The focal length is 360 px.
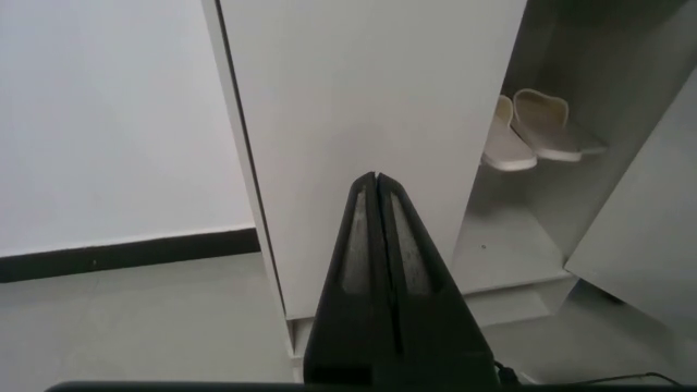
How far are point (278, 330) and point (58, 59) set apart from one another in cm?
49.9

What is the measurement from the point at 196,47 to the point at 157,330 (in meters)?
0.465

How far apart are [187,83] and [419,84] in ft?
1.177

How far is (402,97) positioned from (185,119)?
376mm

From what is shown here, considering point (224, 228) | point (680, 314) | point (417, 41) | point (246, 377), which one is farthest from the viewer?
point (224, 228)

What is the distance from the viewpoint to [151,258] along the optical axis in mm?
687

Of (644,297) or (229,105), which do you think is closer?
(229,105)

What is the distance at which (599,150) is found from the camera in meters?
0.462

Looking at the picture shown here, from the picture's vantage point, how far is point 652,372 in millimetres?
568

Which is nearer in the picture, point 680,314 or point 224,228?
point 680,314

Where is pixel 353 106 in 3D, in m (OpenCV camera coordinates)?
(0.005, -0.074, 0.282)

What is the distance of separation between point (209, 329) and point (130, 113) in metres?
0.368

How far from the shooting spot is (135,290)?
660 mm

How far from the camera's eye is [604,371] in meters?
0.567

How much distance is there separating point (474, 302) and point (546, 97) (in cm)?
35.7

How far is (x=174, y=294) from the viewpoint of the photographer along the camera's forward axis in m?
0.655

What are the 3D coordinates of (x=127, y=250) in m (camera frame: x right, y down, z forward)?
(-0.412, 0.095, 0.668)

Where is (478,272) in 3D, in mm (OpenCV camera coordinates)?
(202, 111, 548)

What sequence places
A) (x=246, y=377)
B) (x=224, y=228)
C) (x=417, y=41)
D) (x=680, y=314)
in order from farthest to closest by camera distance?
(x=224, y=228), (x=246, y=377), (x=680, y=314), (x=417, y=41)

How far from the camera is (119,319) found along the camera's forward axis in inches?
24.47

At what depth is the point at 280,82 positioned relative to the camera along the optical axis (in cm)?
25.8

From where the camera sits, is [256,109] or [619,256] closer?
[256,109]

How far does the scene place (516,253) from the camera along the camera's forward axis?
575 millimetres
